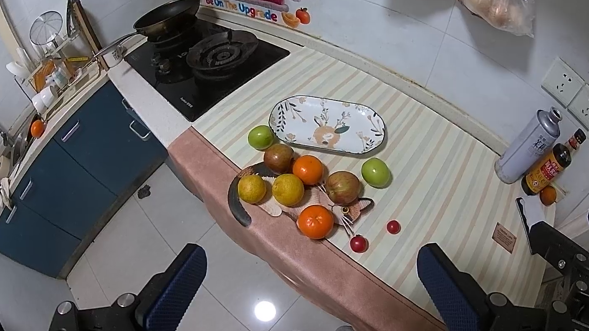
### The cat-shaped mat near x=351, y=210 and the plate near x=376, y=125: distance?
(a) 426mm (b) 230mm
(b)

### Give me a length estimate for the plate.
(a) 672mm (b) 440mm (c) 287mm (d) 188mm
(c)

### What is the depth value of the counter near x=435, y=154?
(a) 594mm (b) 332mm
(a)

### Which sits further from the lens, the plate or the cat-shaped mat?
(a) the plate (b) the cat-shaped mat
(a)

